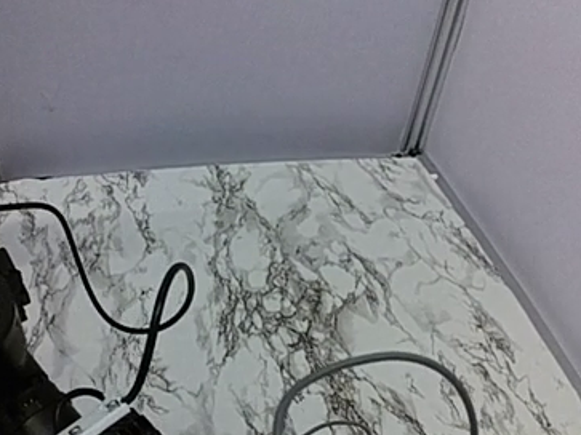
Input: the point at column 538, row 67 further than 200 centimeters from cam
A. Yes
B. No
Output: B. No
Input: Which of the point at column 434, row 8 and the point at column 580, row 98 is at the front, depth-wise?
A. the point at column 580, row 98
B. the point at column 434, row 8
Output: A. the point at column 580, row 98
Input: The point at column 373, row 311 is how far from the camera?
A. 30.4 centimeters
B. 143.9 centimeters
C. 13.9 centimeters
D. 66.1 centimeters
Output: D. 66.1 centimeters
